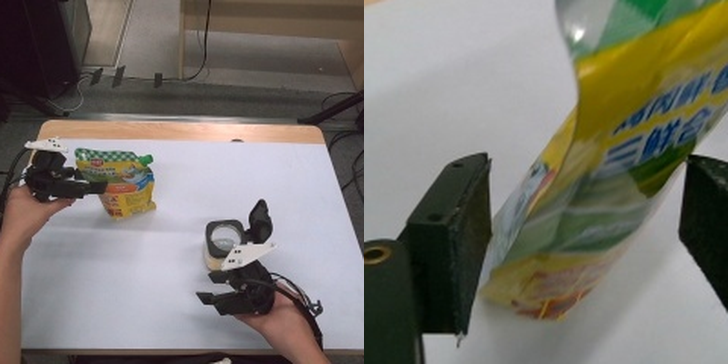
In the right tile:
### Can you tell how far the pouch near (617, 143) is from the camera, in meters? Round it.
0.08 m

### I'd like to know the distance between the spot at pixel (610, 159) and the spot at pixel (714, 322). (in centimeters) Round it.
18 cm

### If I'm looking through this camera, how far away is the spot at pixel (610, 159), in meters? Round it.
0.09 m

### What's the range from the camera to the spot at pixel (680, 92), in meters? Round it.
0.09 m

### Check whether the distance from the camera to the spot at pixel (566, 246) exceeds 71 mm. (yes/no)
Yes

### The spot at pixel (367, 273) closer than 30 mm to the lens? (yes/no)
No

